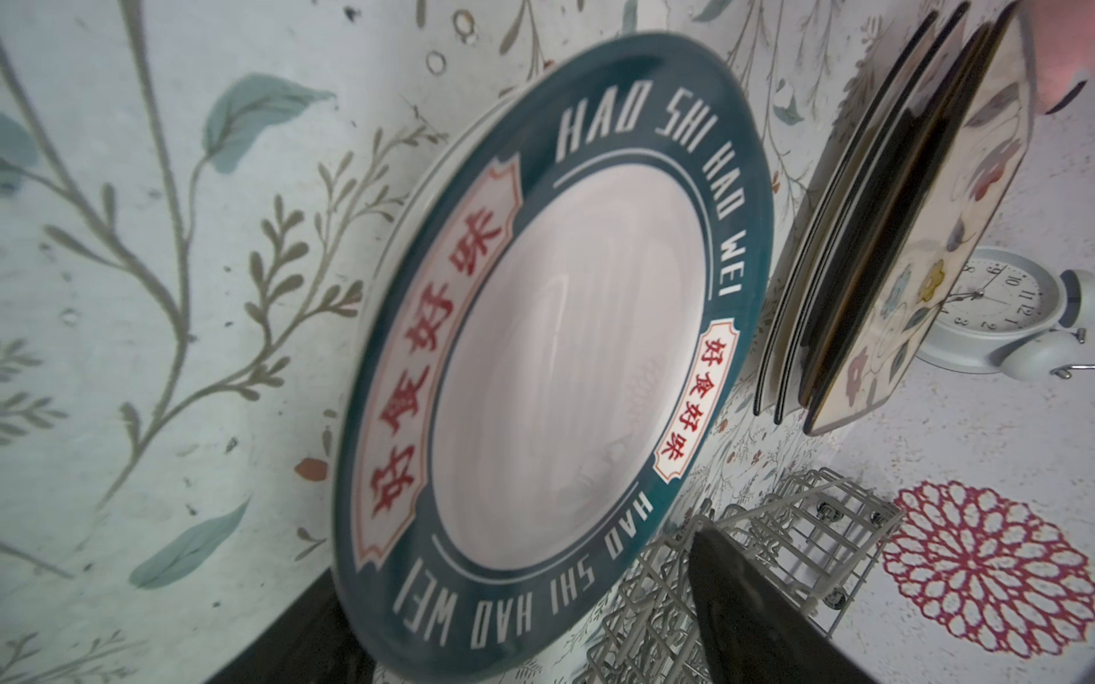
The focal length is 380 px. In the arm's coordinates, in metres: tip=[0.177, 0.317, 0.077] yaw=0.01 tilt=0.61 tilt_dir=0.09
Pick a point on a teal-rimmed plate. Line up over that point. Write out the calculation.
Teal-rimmed plate: at (557, 354)
Where the gripper would land: (445, 423)
Gap right in the image ≈ 0.036 m
Gap up in the image ≈ 0.023 m
Image right, in the arm's axes = (cos(yaw), sin(yaw)) = (cos(0.01), sin(0.01)) = (1.000, 0.010)
Image up, in the arm's axes = (-sin(yaw), cos(yaw)) = (-0.010, 1.000)
Move = gap right × image right + gap up × image up = 0.036 × (1.000, 0.010) + 0.023 × (-0.010, 1.000) = (0.036, 0.023) m
Goal = tip + move = (0.177, 0.317) + (0.036, 0.023) = (0.213, 0.340) m
Length of the move = √(0.036² + 0.023²) = 0.043 m
Lined up to begin with (within 0.02 m)? 0.043 ≥ 0.02, so no
